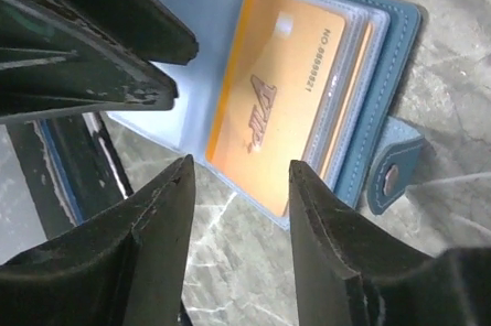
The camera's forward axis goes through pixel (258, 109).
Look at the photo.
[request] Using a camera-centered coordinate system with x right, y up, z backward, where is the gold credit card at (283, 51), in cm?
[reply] (1.0, 2.3, -19.1)
